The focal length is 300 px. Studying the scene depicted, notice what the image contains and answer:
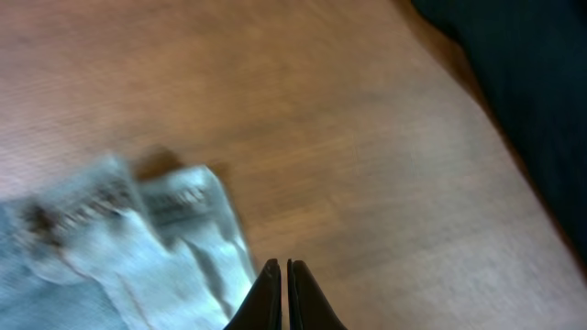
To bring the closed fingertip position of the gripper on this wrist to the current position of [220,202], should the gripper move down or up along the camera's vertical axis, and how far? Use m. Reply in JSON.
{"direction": "up", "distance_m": 0.019}

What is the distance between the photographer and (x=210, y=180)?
0.402 feet

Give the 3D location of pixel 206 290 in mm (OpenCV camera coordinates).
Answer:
(-34, 51, 120)

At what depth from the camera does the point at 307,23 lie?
131 mm

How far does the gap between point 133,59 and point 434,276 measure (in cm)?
16.5

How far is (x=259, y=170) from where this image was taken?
129 mm

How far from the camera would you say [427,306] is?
5.42 inches

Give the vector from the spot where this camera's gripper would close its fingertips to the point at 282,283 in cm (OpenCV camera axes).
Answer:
(-0.3, 1.7, 3.5)

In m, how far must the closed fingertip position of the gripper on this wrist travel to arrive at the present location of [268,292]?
0.027

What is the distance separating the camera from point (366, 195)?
0.134 m

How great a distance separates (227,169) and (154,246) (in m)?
0.041

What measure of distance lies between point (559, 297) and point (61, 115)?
0.243m

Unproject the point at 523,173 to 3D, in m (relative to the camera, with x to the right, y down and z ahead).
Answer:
(0.113, 0.005, 0.143)

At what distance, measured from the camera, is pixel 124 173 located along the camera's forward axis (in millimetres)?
120

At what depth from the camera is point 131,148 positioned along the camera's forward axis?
12.3 cm

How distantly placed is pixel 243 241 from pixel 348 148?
0.201ft

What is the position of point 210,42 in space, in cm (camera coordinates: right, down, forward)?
(-3.4, -5.2, 12.7)

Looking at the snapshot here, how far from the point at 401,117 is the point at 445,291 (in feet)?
0.277

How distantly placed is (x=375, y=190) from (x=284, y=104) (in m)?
0.056

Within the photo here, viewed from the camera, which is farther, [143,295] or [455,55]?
[455,55]

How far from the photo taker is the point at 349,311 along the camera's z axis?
134 mm

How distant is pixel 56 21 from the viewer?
0.120 m

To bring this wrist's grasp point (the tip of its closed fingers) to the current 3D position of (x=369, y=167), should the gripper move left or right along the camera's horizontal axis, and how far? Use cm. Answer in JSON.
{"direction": "right", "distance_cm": 3.6}
